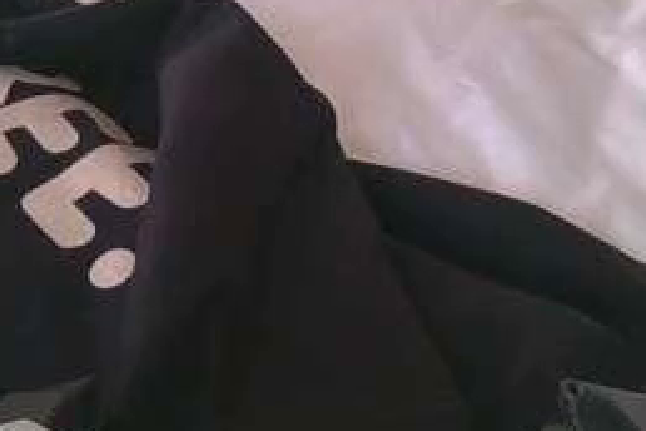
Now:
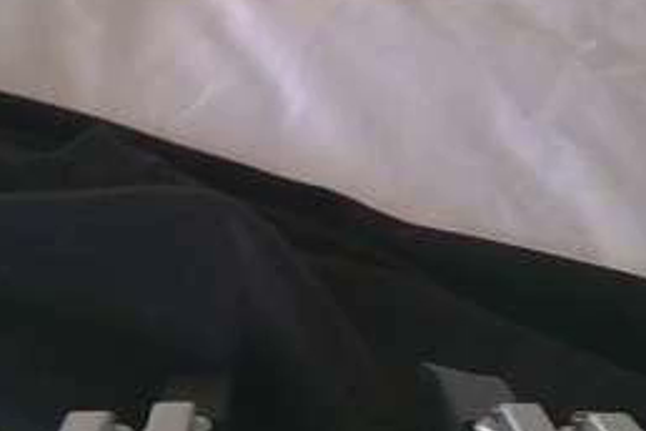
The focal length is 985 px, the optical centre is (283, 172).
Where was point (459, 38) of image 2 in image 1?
out of view
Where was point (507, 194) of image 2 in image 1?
[410, 126]
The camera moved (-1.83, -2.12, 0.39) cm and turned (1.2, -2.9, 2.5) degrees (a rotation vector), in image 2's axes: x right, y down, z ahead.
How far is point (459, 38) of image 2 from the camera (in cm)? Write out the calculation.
Match in image 1: out of view, so can't triangulate
Depth ~ 51.6 cm
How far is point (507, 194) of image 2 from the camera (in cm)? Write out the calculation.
Match in image 1: (410, 126)
Lens distortion: small
Corrected for the turn = (410, 126) rotated by (-1.2, 2.9, -2.5) degrees = (459, 140)
Disparity in y = 140 - 194 = -54 px
Pixels from centre = 140 - 172 = -32 px
Depth = (focal length * move down - pixels from centre * move ahead) / disparity = (985 * (-2.12) - (-32) * 0.39) / (-54) = (-2088.2 - (-12.48)) / (-54) = -2075.72 / (-54) = 38.4 cm
